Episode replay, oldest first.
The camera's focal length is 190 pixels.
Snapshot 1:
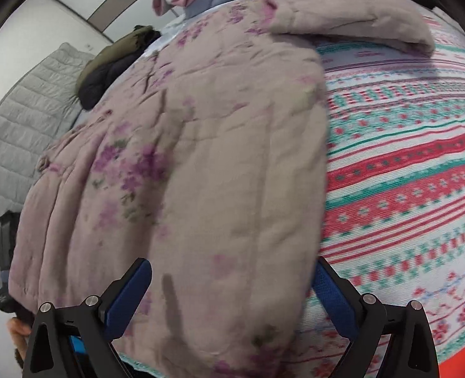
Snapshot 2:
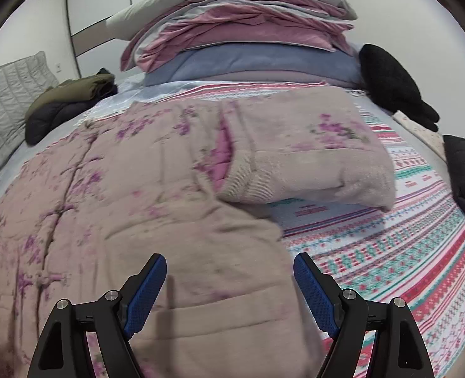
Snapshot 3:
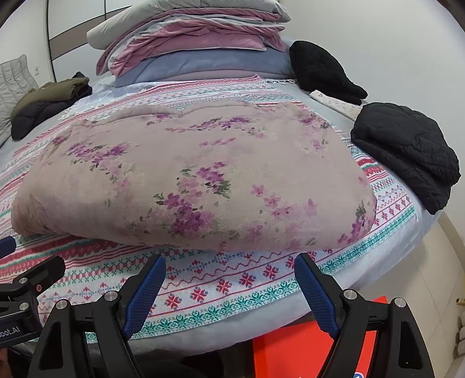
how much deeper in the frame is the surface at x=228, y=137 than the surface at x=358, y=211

about 2.2 inches

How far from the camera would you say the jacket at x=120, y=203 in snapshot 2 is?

about 7.1 inches

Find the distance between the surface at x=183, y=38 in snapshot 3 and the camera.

about 23.1 inches

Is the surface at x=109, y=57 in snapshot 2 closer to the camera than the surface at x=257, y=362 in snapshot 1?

no

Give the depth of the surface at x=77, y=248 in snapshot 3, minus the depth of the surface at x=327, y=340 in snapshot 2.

4.3 inches

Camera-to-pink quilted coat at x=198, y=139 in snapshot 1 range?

about 6.0 inches

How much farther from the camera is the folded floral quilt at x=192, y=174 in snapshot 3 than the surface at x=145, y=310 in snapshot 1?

2.3 inches

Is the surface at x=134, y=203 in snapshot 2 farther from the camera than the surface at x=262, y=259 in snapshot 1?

yes

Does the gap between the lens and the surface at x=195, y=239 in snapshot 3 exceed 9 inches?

no

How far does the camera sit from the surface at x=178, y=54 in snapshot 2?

about 19.9 inches

